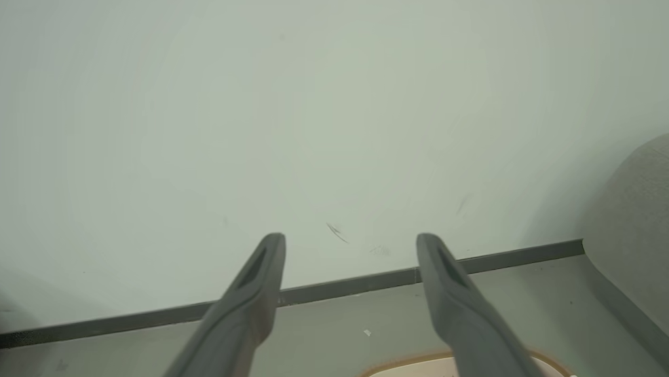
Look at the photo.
farthest of the spot at pixel (210, 338) and the spot at pixel (72, 213) - The spot at pixel (72, 213).
nearer item, the spot at pixel (667, 306) vs the spot at pixel (36, 162) - The spot at pixel (667, 306).
distance from camera to the spot at pixel (423, 223) - 66.9 cm.
the spot at pixel (48, 151) observed depth - 56.6 cm.
